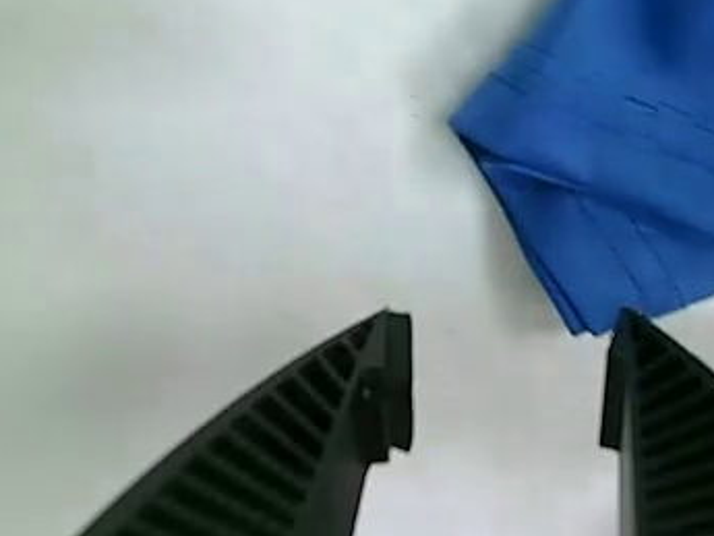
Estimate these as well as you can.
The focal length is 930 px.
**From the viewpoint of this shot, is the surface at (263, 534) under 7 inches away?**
Yes

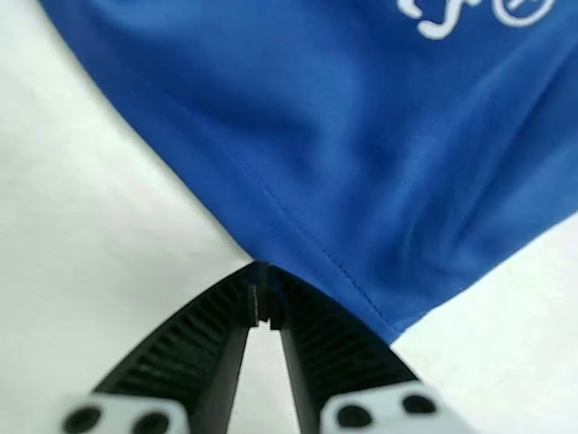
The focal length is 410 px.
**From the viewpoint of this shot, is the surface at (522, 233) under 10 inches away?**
Yes

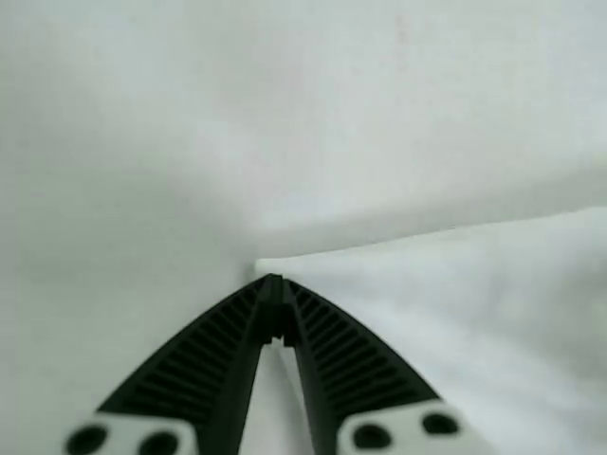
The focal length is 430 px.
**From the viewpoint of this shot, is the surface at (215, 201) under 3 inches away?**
No

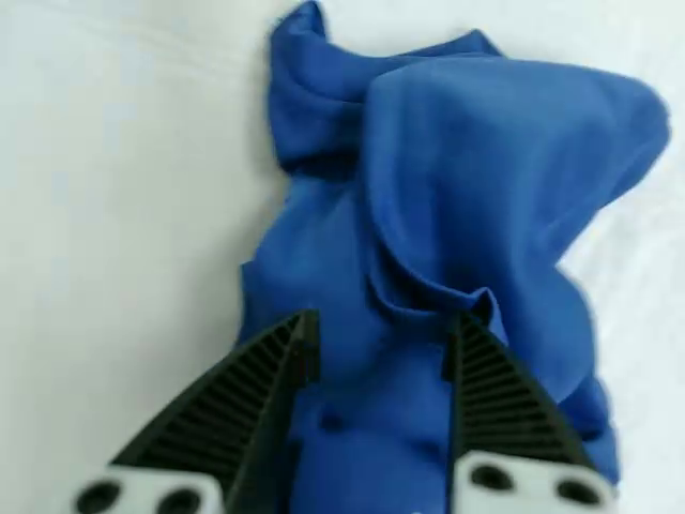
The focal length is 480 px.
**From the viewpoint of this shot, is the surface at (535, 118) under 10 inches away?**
Yes

